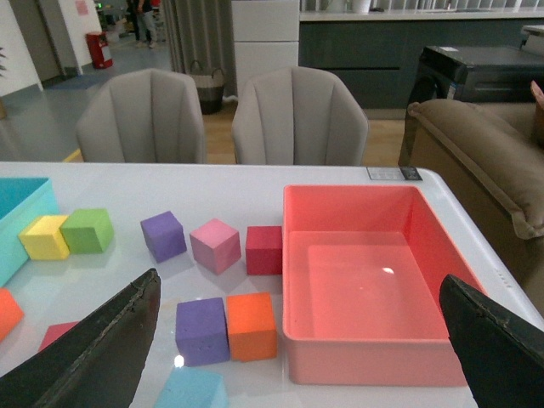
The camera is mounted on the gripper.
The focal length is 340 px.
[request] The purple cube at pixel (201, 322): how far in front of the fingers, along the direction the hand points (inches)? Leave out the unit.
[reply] 8.8
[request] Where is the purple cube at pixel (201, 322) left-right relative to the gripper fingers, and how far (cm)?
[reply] 9.9 to the left
